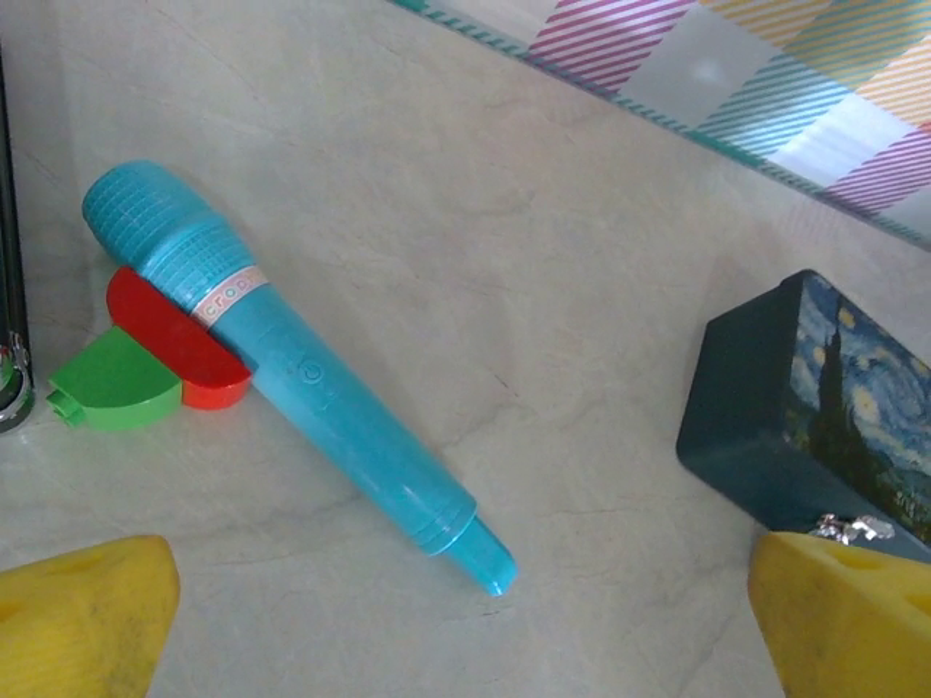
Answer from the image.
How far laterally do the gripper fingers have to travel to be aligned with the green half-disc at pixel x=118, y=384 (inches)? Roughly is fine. left by 5in
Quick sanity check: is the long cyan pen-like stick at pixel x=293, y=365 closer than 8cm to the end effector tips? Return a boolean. false
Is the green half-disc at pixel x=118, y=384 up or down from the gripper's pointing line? down
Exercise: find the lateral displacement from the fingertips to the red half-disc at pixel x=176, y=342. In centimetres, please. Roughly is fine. left by 11cm
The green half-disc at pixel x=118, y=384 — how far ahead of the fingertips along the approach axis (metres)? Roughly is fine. 0.11m
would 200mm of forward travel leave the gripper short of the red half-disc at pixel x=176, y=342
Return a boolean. false
